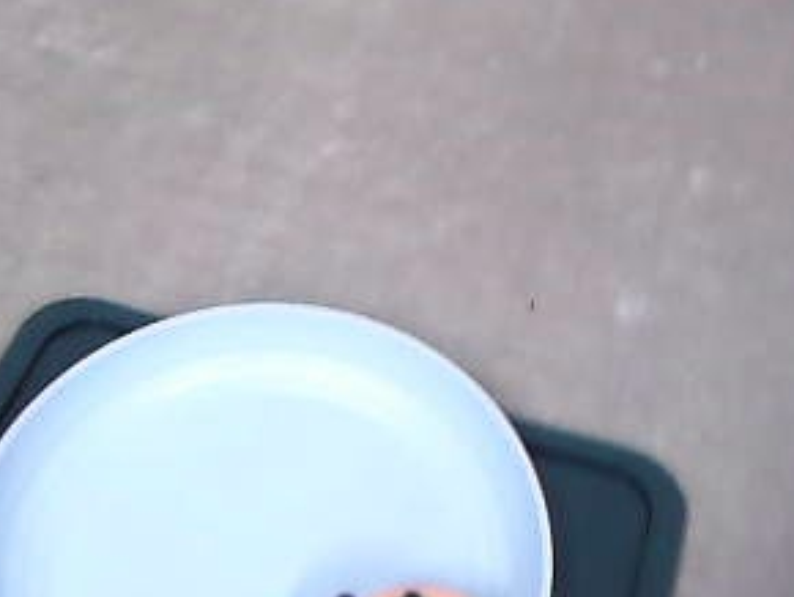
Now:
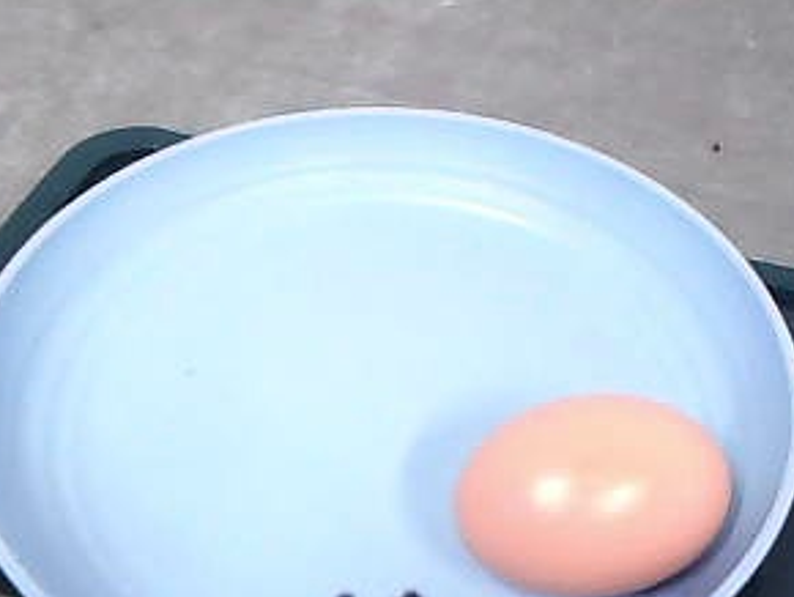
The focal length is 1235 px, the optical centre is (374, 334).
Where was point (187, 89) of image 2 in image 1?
[117, 245]
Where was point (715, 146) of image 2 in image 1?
[532, 303]
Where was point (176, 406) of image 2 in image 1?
[113, 564]
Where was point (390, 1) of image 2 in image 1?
[282, 149]
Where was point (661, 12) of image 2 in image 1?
[502, 162]
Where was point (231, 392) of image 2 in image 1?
[153, 550]
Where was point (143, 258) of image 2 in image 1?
[85, 438]
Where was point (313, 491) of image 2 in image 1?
out of view
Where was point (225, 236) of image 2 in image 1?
[147, 414]
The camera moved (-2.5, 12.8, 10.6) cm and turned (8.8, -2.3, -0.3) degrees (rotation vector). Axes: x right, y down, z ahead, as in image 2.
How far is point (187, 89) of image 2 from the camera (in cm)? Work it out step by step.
Same point in image 1: (117, 245)
Lens distortion: small
Corrected for the turn = (117, 245) rotated by (-8.8, 2.3, 0.3) degrees = (168, 434)
Shift in y = 434 - 89 = 345 px
Pixels from centre = 434 - 334 = 100 px
Depth = (focal length * move down - pixels from centre * move ahead) / shift = (1235 * 12.8 - 100 * 10.6) / 345 = (15808 - 1060) / 345 = 14748 / 345 = 42.7 cm
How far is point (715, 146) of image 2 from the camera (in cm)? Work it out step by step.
Same point in image 1: (532, 303)
Lens distortion: small
Corrected for the turn = (532, 303) rotated by (-8.8, 2.3, 0.3) degrees = (584, 495)
Shift in y = 495 - 146 = 349 px
Pixels from centre = 495 - 334 = 161 px
Depth = (focal length * move down - pixels from centre * move ahead) / shift = (1235 * 12.8 - 161 * 10.6) / 349 = (15808 - 1706.6) / 349 = 14101.4 / 349 = 40.4 cm
